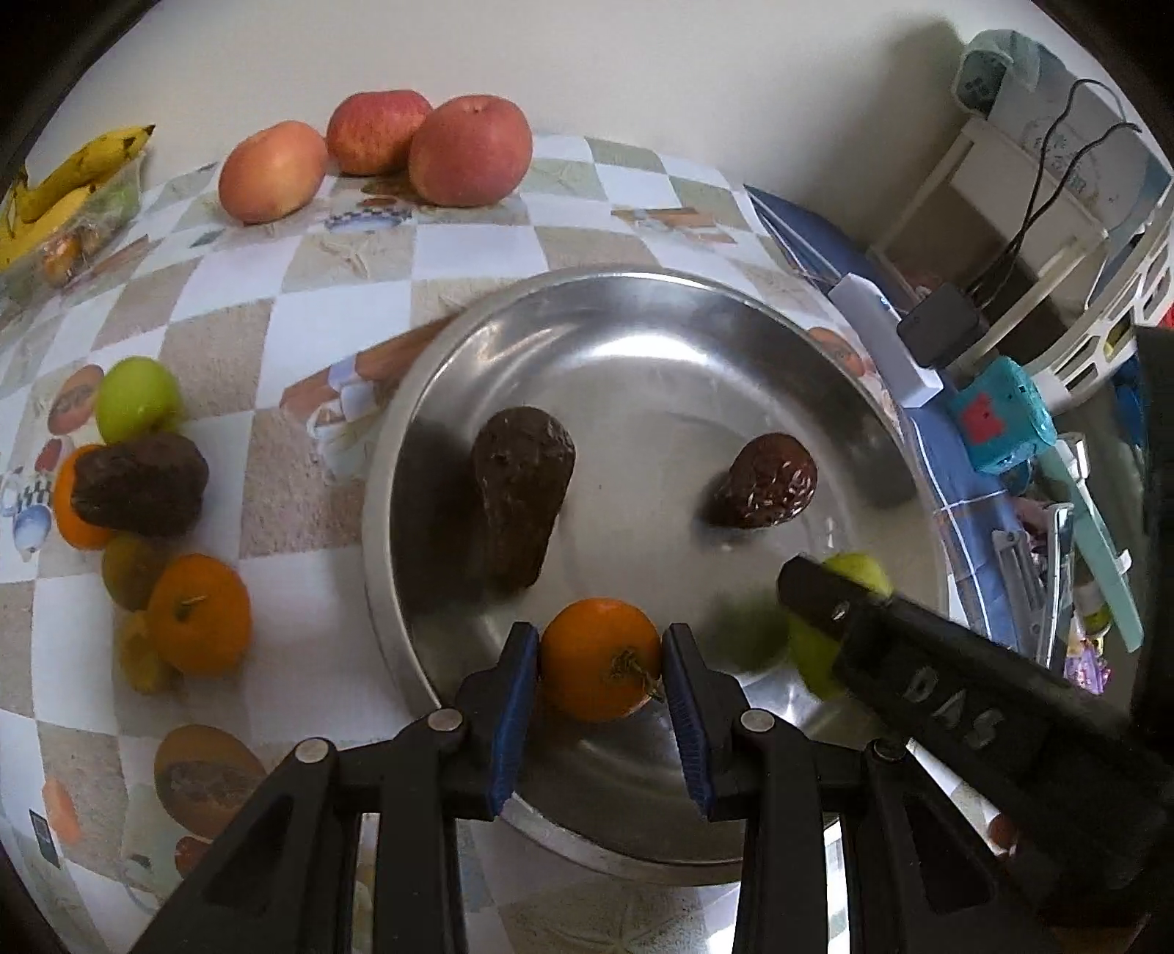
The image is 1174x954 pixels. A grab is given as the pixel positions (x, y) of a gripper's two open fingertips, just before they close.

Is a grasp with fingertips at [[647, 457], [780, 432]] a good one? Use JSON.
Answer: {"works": false, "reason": "slips"}

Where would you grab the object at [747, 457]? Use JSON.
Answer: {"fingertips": [[711, 440], [792, 550]]}

